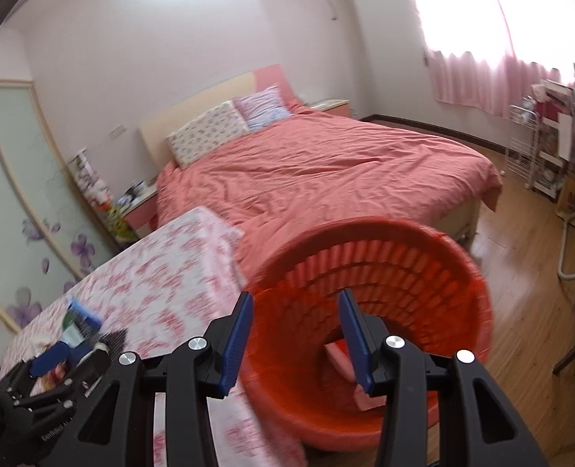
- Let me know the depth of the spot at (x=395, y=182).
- 76.0 cm.
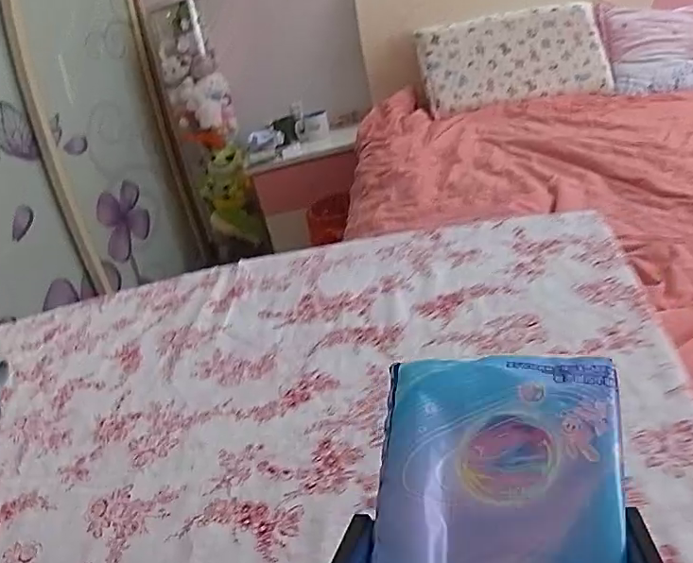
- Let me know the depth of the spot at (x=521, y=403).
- 10.8 cm.
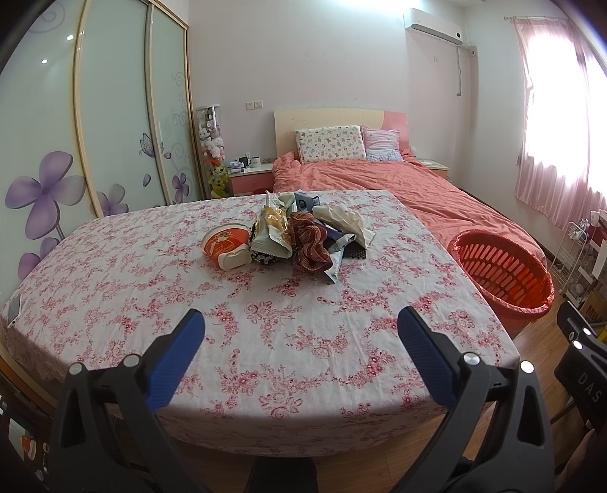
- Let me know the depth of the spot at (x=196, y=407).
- 16.9 cm.
